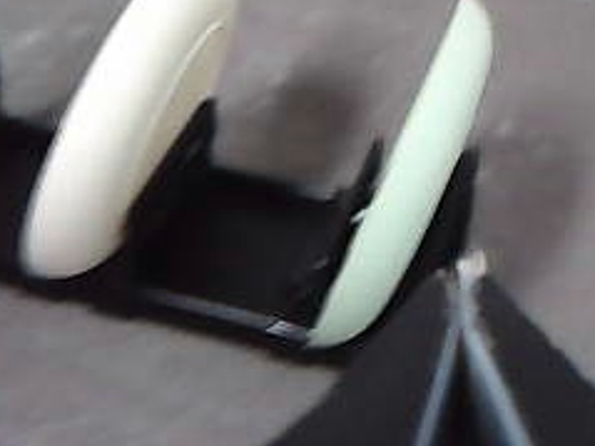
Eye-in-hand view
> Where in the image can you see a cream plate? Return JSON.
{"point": [135, 100]}
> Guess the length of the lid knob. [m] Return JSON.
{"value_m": null}
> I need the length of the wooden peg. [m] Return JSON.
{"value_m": null}
